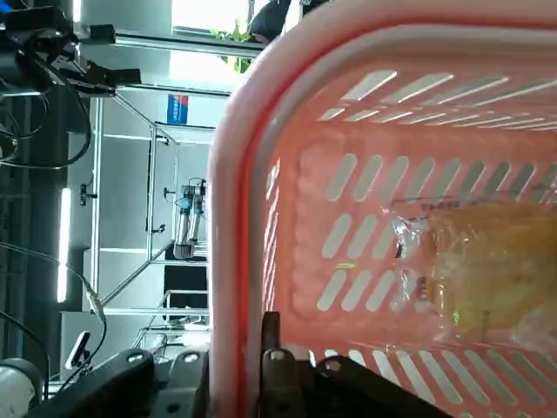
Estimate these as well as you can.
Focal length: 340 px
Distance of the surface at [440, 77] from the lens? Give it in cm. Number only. 8.9
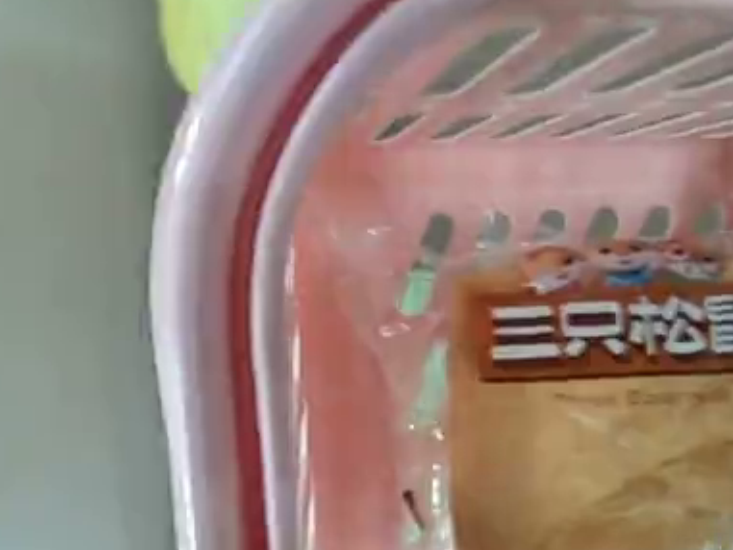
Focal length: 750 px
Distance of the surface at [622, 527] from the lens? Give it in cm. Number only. 22.7
